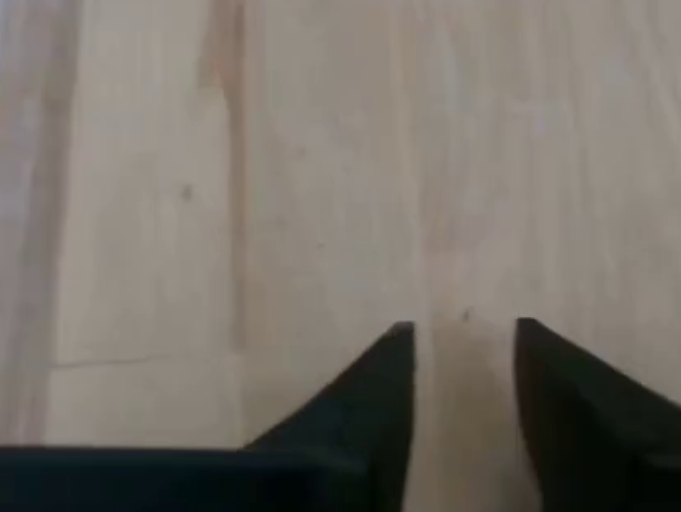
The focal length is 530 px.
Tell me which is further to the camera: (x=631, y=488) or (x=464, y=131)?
(x=464, y=131)

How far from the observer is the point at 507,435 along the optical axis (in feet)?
0.41

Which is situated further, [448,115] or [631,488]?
[448,115]

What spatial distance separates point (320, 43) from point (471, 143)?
0.173 ft

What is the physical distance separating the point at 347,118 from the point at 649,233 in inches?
3.45

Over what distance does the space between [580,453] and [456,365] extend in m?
0.06

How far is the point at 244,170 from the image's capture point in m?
0.15

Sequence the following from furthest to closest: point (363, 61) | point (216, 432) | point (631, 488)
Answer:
point (363, 61) → point (216, 432) → point (631, 488)

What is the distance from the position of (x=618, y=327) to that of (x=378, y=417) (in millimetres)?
90

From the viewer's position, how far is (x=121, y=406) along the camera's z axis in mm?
135

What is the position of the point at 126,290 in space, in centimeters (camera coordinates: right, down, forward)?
(-5.4, 0.9, 14.2)

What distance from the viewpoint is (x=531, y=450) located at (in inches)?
3.56

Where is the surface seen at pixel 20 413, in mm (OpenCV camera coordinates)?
(-76, 38, 137)

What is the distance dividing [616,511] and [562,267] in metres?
0.08

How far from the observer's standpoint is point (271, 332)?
0.445 feet

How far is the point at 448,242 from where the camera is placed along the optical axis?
0.449 ft

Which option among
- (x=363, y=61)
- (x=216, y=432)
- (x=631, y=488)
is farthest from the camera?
(x=363, y=61)

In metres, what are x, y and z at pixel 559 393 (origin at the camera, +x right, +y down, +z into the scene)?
(0.032, 0.020, 0.075)

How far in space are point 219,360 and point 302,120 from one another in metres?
0.07

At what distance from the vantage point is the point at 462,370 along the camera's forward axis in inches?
5.07

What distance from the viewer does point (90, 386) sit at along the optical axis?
13.7 cm

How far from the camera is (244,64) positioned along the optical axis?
0.15 metres
